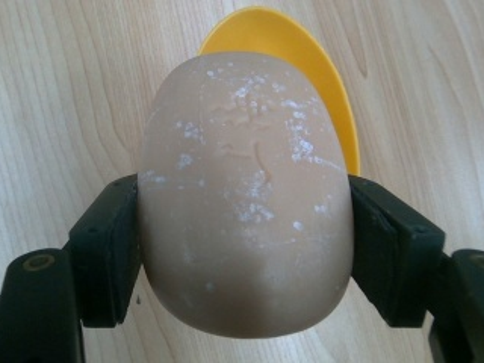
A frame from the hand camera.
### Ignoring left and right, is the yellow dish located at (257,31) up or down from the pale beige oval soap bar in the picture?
up

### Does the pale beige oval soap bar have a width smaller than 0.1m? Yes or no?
yes

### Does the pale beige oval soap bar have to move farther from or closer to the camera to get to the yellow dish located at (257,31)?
farther

